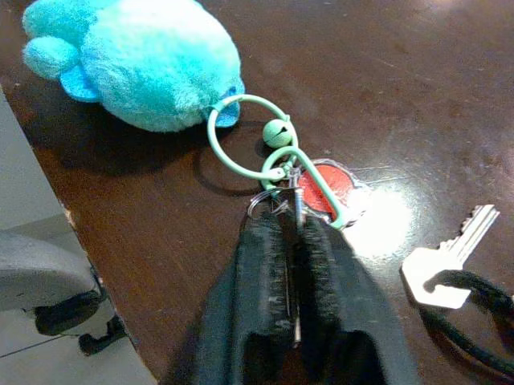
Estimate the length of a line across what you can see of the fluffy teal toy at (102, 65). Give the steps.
Real span ~ 8.7 cm
Endpoints: (28, 65), (239, 65)
Span in the image = 239 - 28 = 211 px
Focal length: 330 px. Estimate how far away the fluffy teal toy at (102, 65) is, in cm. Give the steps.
Depth = focal length * real span / span in the image = 330 * 8.7 / 211 = 13.6 cm
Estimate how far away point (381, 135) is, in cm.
16.5
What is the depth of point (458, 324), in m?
0.117
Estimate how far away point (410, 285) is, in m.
0.123
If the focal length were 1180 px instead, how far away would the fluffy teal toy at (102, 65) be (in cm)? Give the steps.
Depth = focal length * real span / span in the image = 1180 * 8.7 / 211 = 48.7 cm
